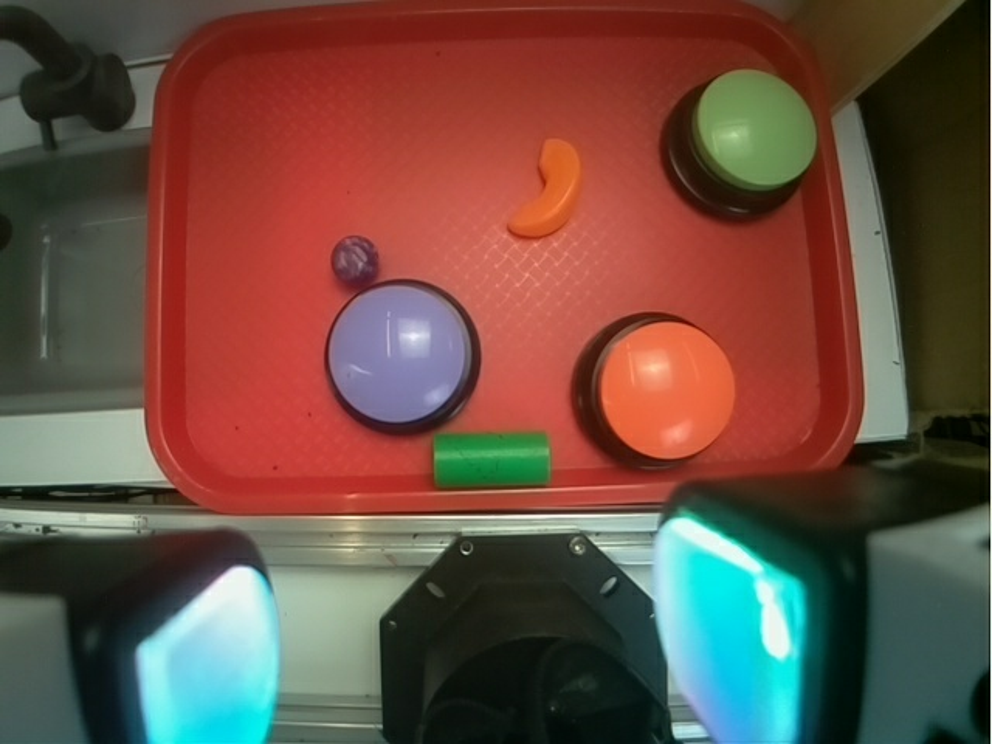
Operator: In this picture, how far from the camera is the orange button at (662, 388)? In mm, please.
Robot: 265 mm.
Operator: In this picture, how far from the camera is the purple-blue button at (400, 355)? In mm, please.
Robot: 265 mm.
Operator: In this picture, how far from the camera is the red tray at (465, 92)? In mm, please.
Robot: 309 mm.
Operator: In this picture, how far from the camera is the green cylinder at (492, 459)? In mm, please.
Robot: 270 mm.
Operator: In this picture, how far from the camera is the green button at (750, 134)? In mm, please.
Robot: 275 mm.
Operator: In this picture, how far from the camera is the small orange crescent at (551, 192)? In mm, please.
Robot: 293 mm.
